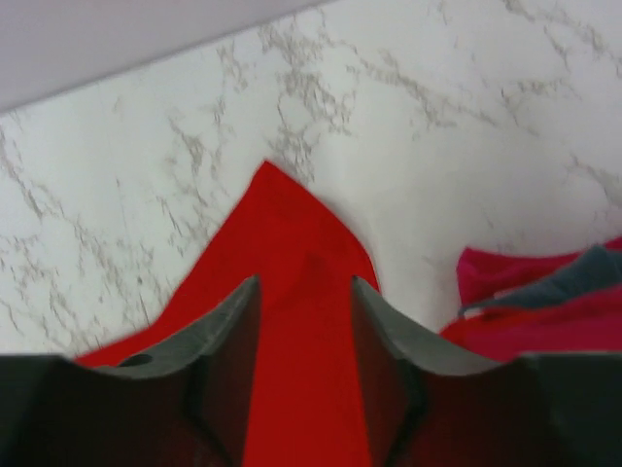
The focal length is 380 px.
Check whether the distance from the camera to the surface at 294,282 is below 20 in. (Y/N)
Y.
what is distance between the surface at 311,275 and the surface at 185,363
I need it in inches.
8.1 in.
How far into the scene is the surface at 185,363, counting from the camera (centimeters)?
7.0 cm.
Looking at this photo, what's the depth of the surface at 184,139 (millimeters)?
305 mm.
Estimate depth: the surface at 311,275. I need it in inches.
10.8 in.
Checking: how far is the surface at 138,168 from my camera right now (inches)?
12.2 in.
